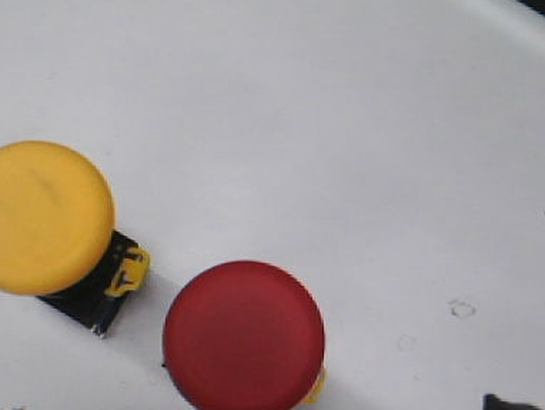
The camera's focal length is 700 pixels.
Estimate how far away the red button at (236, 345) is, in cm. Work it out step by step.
True span: about 3.8 cm
Endpoints: (172, 378), (316, 306)
Span in pixels = sqrt((316 - 172)^2 + (378 - 306)^2) = 161 px
Distance from the camera = focal length * true span / span in pixels = 700 * 3.8 / 161 = 16.5 cm
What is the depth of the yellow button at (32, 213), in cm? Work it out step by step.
True span: about 3.7 cm
Endpoints: (32, 142), (32, 293)
Span in pixels = 293 - 142 = 151 px
Distance from the camera = focal length * true span / span in pixels = 700 * 3.7 / 151 = 17.2 cm
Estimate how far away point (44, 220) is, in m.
0.166
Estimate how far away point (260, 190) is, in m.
0.249
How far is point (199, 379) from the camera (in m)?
0.159
